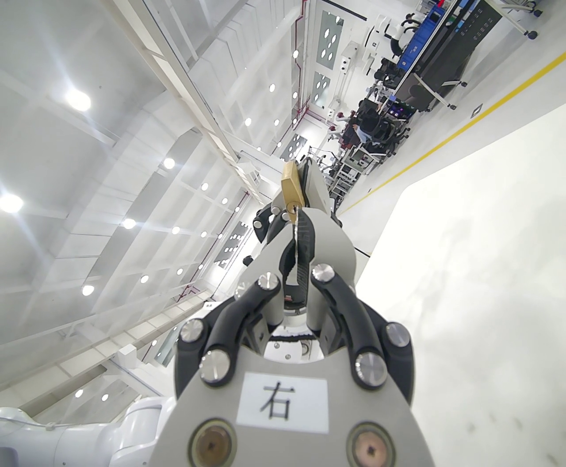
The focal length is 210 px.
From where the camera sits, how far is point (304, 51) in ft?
20.240

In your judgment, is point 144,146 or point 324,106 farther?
point 324,106

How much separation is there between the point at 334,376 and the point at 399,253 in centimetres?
49.3

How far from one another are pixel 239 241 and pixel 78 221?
15.293 feet

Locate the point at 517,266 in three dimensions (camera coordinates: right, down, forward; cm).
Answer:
(25.4, 5.4, 22.0)

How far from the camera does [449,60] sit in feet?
9.268

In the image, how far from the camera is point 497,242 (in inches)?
10.17

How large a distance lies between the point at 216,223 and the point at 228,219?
0.520m

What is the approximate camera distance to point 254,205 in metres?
7.583

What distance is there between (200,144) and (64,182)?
2733mm

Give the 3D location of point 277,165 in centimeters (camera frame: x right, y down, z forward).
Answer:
(-25.2, -132.3, 523.5)

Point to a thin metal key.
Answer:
(295, 241)

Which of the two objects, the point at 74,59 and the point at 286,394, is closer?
the point at 286,394

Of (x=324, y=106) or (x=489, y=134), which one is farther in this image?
(x=324, y=106)

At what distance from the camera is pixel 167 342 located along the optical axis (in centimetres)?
619.2

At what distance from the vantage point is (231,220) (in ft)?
24.478

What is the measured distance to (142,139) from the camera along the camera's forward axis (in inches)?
136.94

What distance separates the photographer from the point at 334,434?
0.170 feet
